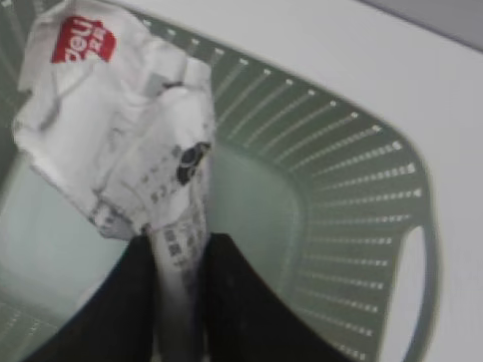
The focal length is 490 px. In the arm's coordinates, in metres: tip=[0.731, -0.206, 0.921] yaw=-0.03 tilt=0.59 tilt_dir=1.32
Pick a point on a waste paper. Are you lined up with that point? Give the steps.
Waste paper: pixel (115, 121)
Where the gripper would land: (182, 276)
Error right in the picture ≈ -0.017 m
Error up in the picture ≈ 0.034 m
Picture right, in the arm's axes = (cos(yaw), sin(yaw)) = (cos(-0.03), sin(-0.03)) = (1.000, -0.030)
Picture up, in the arm's axes = (-sin(yaw), cos(yaw)) = (0.030, 1.000)
Move = error right × picture right + error up × picture up = -0.017 × (1.000, -0.030) + 0.034 × (0.030, 1.000) = (-0.016, 0.035) m
Target = tip + move = (0.731, -0.206) + (-0.016, 0.035) = (0.715, -0.171) m
Distance to move = √((-0.016)² + 0.035²) = 0.038 m
Lined up (within 0.02 m)? 0.038 ≥ 0.02, so no
